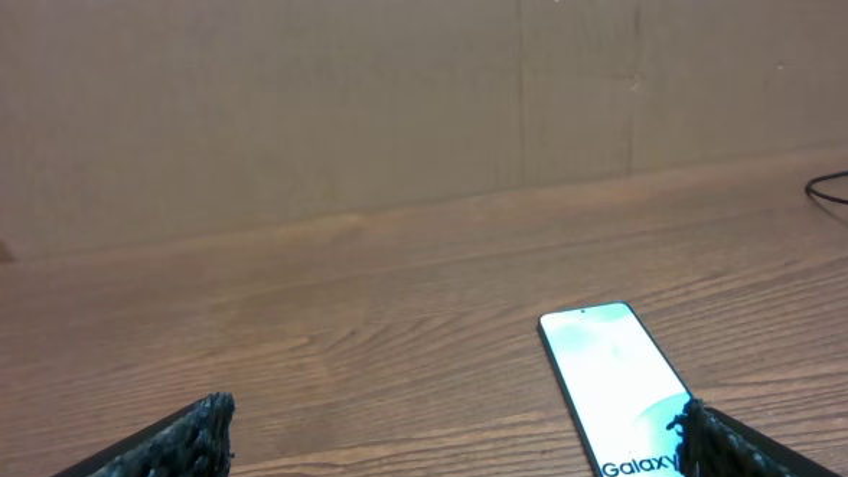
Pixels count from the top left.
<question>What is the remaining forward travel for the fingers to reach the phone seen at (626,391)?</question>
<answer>about 163 millimeters</answer>
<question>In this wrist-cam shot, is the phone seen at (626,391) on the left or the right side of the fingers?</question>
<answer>right</answer>
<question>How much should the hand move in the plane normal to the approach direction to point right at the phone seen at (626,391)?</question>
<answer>right: 106 millimeters, down: 136 millimeters</answer>
